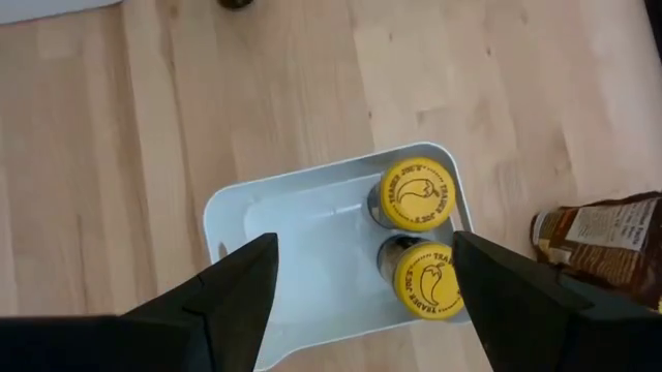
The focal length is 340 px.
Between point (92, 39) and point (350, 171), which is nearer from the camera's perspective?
point (350, 171)

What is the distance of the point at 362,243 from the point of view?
323mm

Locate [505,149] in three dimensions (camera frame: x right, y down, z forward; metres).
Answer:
(0.171, -0.039, 0.331)

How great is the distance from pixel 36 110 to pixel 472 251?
1.437ft

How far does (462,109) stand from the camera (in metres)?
0.335

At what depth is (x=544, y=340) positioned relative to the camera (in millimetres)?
65

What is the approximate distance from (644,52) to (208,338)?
465 mm

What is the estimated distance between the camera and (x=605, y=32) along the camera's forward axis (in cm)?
33.8

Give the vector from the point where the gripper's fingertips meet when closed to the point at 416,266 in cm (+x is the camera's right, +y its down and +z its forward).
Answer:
(4.2, 3.1, 10.4)

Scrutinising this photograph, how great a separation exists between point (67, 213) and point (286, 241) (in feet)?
0.731

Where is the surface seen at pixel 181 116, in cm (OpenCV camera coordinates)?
(-15.4, -7.4, 33.9)

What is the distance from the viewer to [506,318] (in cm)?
7.7

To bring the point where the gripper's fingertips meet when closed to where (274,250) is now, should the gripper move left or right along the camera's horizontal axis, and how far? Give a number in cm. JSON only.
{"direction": "left", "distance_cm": 2.8}

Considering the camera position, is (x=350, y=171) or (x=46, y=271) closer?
(x=350, y=171)

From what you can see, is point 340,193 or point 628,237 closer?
point 628,237

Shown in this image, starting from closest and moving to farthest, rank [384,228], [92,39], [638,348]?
[638,348], [384,228], [92,39]

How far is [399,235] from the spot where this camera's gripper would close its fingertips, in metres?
0.214

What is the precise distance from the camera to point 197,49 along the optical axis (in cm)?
34.5

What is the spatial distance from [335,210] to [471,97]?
0.177m

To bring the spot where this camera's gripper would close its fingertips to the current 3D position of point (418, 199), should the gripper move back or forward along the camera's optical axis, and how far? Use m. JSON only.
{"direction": "forward", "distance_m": 0.107}

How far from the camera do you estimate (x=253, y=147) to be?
0.335 meters

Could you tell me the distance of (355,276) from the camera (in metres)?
0.321

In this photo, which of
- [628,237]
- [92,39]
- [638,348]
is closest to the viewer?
[638,348]

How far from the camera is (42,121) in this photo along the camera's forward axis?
1.123ft

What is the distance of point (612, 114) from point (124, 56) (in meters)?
0.501

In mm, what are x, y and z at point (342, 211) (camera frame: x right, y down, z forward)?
(9, 22, 326)

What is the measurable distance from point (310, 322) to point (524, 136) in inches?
10.93
